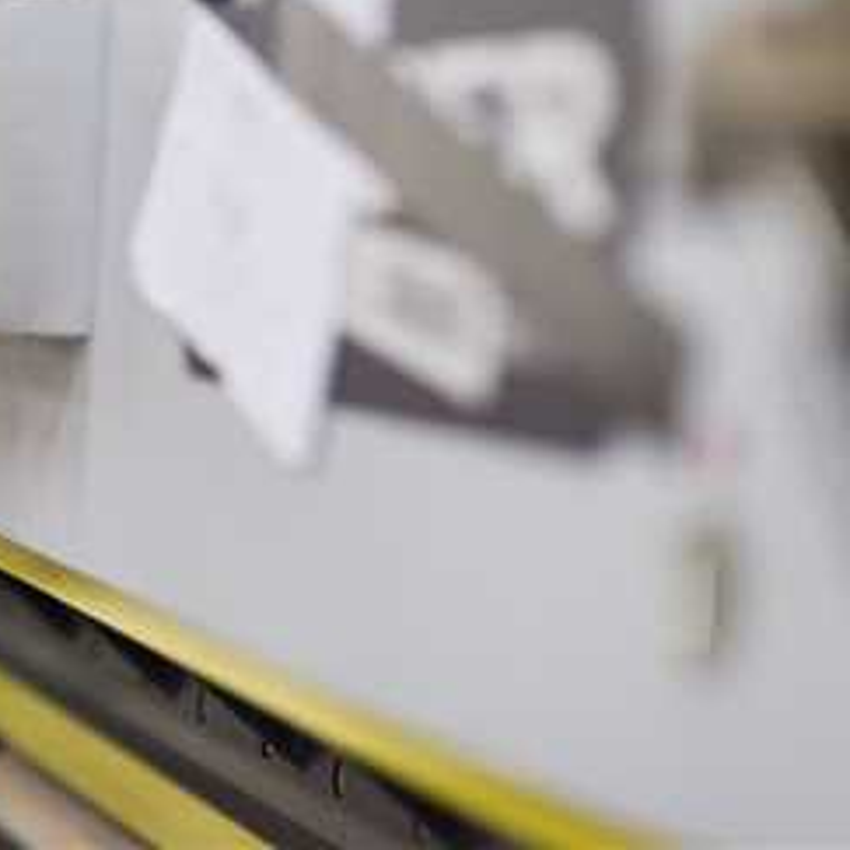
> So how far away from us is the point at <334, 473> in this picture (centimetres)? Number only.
169
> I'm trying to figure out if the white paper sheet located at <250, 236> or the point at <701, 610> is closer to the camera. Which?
point at <701, 610>
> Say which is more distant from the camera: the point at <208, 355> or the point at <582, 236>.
point at <208, 355>
